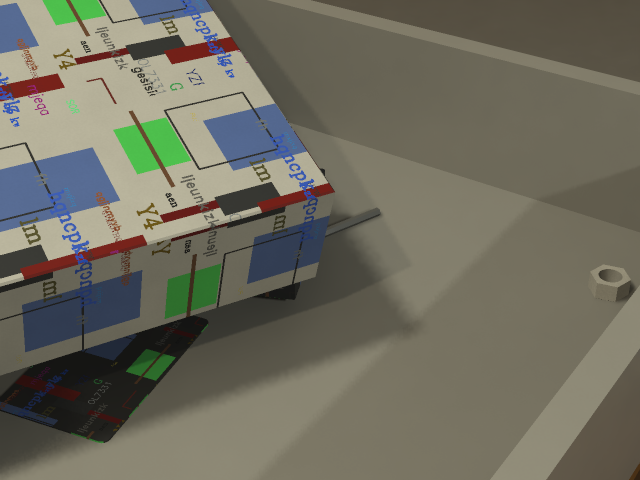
- Is the card @ x=100, y=381 set back farther from the camera than pixel x=457, y=33?
- No
- Tell me if pixel x=221, y=52 is beyond 100 centimetres from the camera.
- No
- Find the depth of the nut @ x=609, y=283. Round it. Don't use digits.
- Fifty-two centimetres
- I'd like to know the distance between the nut @ x=609, y=283 and the card @ x=100, y=381. Round it. Don't use digits.
- Twenty-three centimetres
